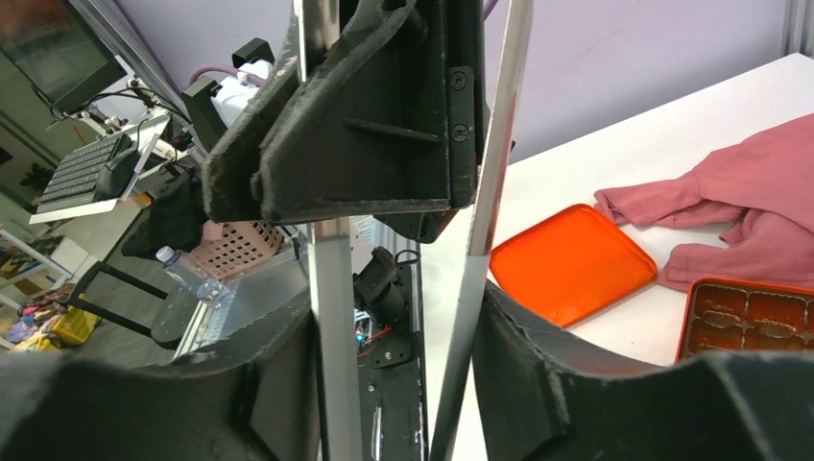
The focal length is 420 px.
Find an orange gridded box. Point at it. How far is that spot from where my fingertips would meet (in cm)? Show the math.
Where the fingertips would meet: at (400, 278), depth ~ 15.0 cm
Orange gridded box: at (247, 245), depth ~ 95.9 cm
Forward = object depth - fingertip depth = 95.9 - 15.0 = 80.9 cm
Right of the fingertips ~ -36.4 cm
Down from the fingertips ~ 1.4 cm
Straight-line distance = sqrt(forward**2 + right**2 + down**2) = sqrt(80.9**2 + (-36.4)**2 + 1.4**2) = 88.7 cm
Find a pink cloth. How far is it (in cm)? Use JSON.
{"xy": [747, 187], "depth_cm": 50.8}
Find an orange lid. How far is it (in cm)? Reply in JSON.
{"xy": [569, 266], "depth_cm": 59.5}
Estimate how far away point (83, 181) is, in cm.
76.5
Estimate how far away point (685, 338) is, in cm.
41.4
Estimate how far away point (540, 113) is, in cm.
79.6
